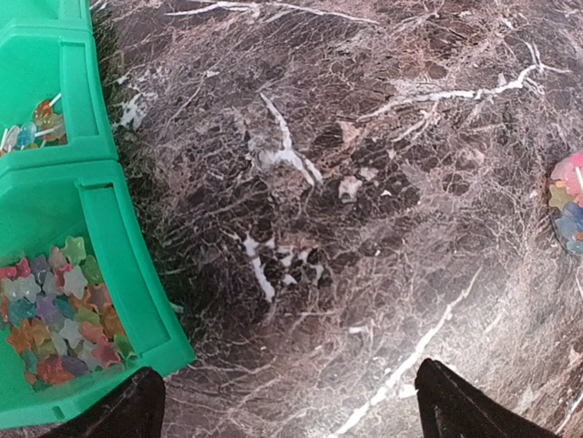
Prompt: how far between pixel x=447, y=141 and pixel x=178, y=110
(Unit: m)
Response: approximately 0.179 meters

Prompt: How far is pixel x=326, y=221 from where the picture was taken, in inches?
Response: approximately 7.0 inches

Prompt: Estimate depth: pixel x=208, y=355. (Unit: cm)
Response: approximately 17.3 centimeters

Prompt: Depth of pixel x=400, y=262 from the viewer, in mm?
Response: approximately 173 millimeters

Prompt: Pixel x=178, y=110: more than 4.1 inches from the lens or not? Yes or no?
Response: yes

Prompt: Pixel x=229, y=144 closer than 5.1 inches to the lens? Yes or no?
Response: no

